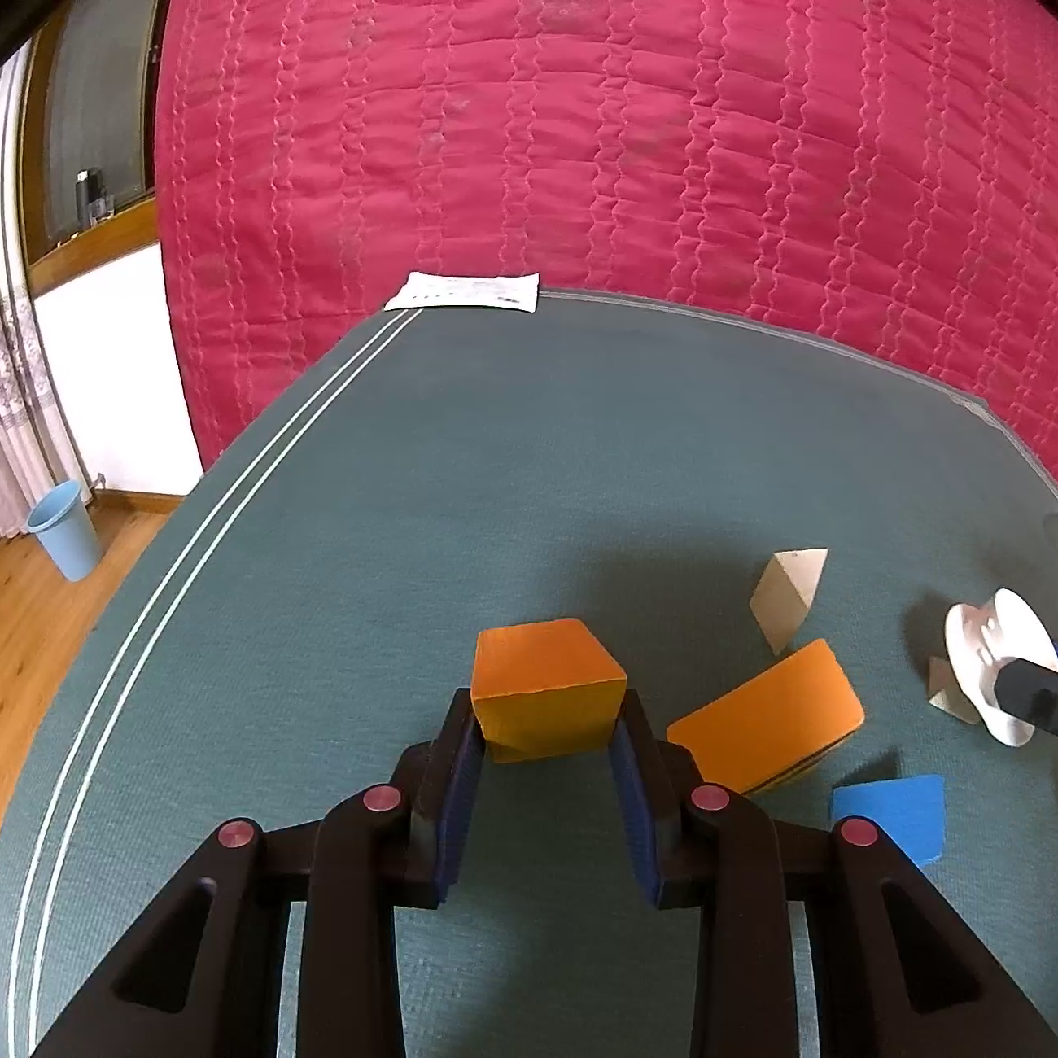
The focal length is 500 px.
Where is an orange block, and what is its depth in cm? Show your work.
Pixel: (546, 684)
Opposite edges: (471, 700), (625, 678)
Apparent size = √((625 - 471)² + (700 - 678)²) = 156 px
True size ≈ 3.2 cm
Distance from the camera = focal length × true size / apparent size = 500 × 3.2 / 156 = 10.3 cm
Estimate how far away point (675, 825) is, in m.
0.072
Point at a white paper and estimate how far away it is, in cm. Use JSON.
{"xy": [467, 291], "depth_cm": 44.5}
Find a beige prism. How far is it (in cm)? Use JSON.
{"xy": [789, 595], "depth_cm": 16.5}
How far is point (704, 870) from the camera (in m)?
0.065
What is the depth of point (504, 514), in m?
0.219
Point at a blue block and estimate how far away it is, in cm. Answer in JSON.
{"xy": [894, 815], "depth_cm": 11.2}
